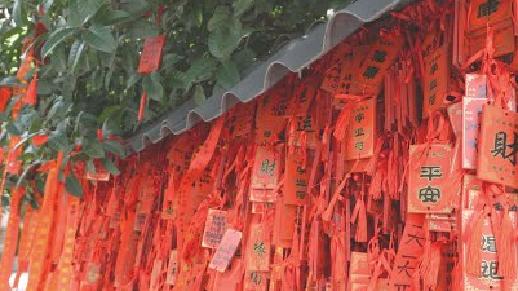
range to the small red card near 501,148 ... 47.1 in.
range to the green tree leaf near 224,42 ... 70.3 in.
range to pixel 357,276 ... 56.7 in.
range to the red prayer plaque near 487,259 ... 45.7 in.
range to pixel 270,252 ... 68.2 in.
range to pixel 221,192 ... 79.1 in.
